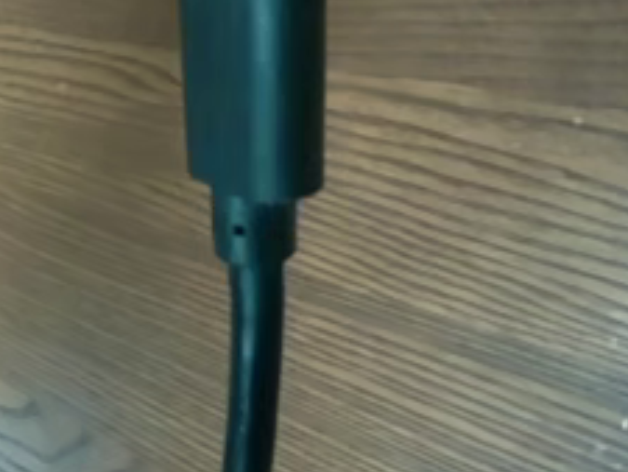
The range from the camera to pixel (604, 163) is 267 millimetres.
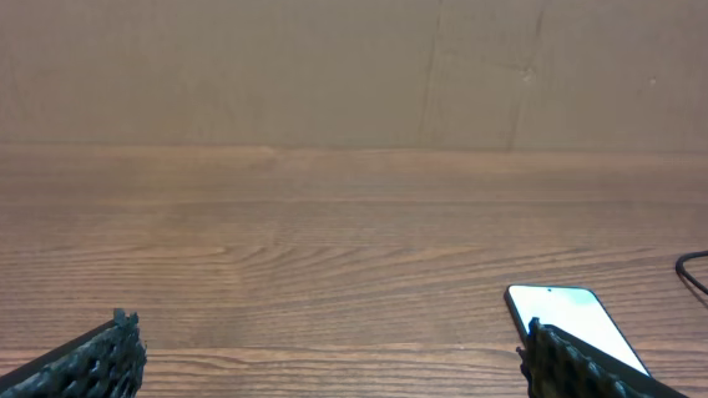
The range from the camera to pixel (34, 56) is 525 millimetres.
